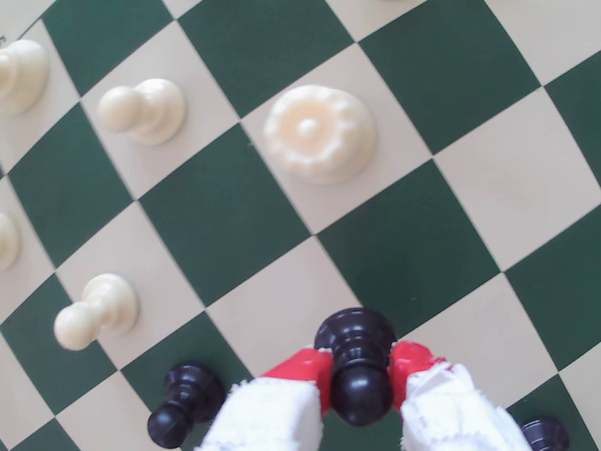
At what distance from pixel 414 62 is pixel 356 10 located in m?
0.02

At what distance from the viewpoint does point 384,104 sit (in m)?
0.15

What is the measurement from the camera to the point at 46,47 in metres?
0.16

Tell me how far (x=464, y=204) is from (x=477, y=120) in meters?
0.02

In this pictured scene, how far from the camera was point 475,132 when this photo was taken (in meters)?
0.15

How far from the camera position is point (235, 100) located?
6.01 inches

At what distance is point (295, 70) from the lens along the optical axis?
0.491 feet

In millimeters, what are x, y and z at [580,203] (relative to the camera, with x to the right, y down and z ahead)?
(78, -7, 144)

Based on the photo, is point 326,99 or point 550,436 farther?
point 550,436

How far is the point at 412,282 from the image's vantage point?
0.500ft

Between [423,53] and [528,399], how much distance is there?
104mm

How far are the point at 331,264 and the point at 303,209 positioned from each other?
17 millimetres

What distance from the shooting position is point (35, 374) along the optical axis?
0.17 meters

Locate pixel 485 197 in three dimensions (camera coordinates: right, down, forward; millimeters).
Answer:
(49, -8, 147)

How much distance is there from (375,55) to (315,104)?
54mm

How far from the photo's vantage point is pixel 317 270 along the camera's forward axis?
0.509ft

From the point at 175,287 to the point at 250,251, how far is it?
25mm

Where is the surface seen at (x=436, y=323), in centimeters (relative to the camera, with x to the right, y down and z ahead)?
(3.7, 2.7, 15.3)

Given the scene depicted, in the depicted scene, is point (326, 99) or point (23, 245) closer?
point (326, 99)

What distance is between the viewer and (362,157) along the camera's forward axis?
0.15 metres

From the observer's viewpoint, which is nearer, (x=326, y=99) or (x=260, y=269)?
(x=326, y=99)
